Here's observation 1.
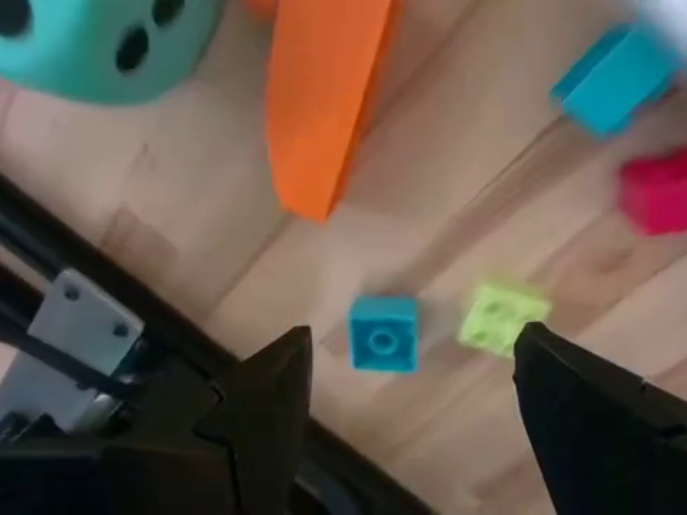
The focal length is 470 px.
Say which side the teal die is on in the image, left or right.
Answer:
left
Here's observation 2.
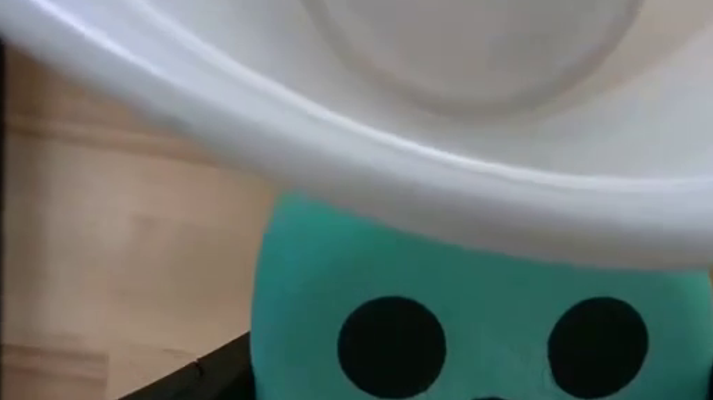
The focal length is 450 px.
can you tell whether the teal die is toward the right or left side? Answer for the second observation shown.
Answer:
right
